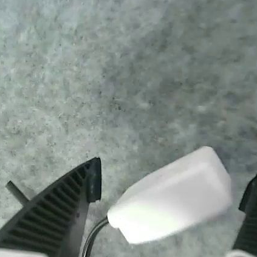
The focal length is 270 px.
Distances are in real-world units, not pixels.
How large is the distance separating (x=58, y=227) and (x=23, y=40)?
0.119m

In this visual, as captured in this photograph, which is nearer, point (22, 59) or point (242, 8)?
point (242, 8)

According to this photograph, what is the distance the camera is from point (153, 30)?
136 mm

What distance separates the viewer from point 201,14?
128 mm

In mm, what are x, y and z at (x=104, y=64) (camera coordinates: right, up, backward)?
(-13, 34, -145)

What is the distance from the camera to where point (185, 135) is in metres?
0.134

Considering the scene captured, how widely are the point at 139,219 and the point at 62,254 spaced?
0.145 ft

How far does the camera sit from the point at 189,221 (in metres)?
0.109

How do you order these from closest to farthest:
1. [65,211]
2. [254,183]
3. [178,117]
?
[65,211]
[254,183]
[178,117]

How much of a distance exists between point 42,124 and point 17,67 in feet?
0.124

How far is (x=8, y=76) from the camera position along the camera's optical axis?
16.6 centimetres

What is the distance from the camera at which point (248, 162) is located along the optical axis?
12.6cm

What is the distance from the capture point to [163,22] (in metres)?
0.134

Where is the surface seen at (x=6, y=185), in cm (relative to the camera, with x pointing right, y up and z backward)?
(-7.4, -3.4, -16.6)

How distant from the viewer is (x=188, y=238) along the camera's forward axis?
0.453 feet

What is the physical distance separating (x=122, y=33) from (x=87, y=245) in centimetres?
11.7

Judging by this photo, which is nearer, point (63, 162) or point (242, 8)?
point (242, 8)

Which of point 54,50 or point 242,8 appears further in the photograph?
point 54,50

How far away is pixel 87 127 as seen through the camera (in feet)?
0.496

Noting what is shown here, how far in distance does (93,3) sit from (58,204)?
106mm

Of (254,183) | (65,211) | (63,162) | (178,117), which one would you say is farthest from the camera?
(63,162)

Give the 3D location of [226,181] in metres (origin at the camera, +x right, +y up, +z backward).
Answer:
(0.039, -0.021, -0.109)

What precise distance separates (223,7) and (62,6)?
84 millimetres
